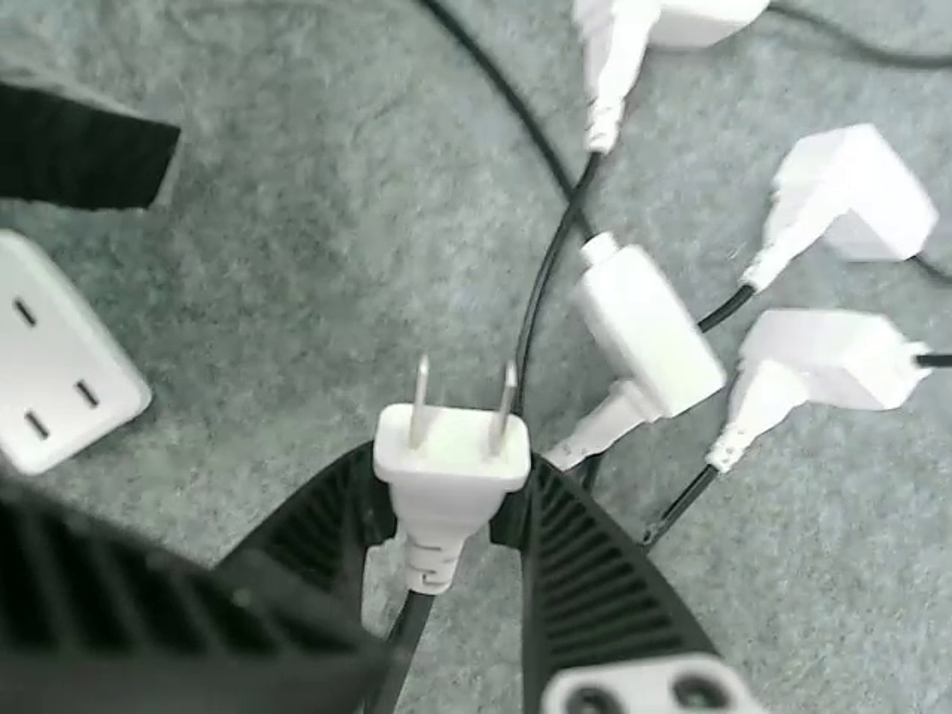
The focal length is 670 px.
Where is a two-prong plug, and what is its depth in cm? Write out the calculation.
Pixel: (449, 448)
Edge pixels: (390, 484), (530, 456)
Span in the image = √((530 − 390)² + (484 − 456)²) = 143 px
Real span ≈ 2.3 cm
Depth = focal length × real span ÷ span in the image = 670 × 2.3 ÷ 143 = 10.8 cm
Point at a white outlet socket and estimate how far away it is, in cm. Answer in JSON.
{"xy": [60, 374], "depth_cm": 15.3}
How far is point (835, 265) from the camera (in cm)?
24.9
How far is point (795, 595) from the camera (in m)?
0.25
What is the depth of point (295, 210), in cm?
18.5
